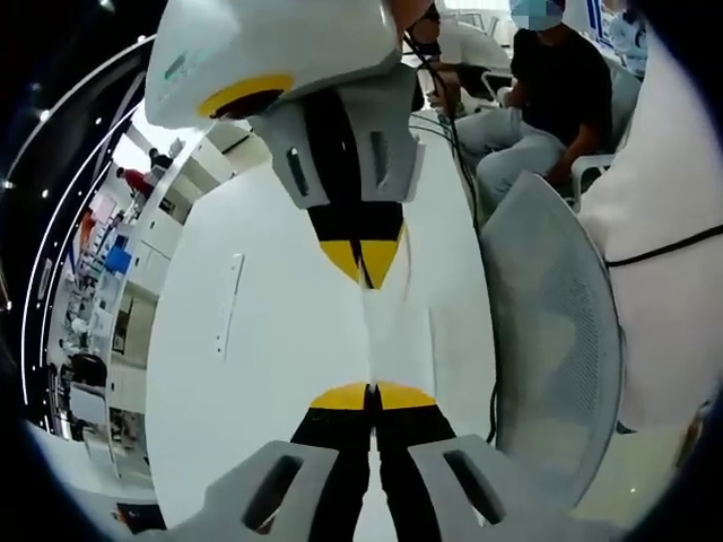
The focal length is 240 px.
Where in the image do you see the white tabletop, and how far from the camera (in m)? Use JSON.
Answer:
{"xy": [247, 373], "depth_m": 0.436}

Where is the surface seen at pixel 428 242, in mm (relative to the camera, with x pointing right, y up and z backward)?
(110, 52, -423)

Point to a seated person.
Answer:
(542, 102)

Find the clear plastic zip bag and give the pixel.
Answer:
(395, 333)

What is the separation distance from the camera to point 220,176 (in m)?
2.505

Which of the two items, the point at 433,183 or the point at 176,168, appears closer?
the point at 433,183

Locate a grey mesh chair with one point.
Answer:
(554, 339)

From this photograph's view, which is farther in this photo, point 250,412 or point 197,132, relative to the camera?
point 197,132

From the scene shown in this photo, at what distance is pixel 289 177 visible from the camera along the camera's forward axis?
11.2 cm

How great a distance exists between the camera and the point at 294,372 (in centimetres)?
40.4

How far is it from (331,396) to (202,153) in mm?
3298

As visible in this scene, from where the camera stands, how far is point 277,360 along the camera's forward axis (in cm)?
42.6

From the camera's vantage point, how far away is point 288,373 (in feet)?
1.334

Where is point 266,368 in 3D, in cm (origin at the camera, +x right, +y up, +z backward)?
(-20.6, -19.8, -42.7)

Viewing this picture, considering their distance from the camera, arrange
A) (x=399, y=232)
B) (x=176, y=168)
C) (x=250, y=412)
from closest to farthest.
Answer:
(x=399, y=232), (x=250, y=412), (x=176, y=168)

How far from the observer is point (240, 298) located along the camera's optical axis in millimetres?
534

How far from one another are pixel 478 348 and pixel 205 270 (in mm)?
785

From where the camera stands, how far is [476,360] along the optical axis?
0.311 metres

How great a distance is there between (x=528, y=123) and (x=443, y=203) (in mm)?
663

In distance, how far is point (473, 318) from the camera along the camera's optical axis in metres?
0.339

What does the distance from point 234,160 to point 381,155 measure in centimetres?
382.2
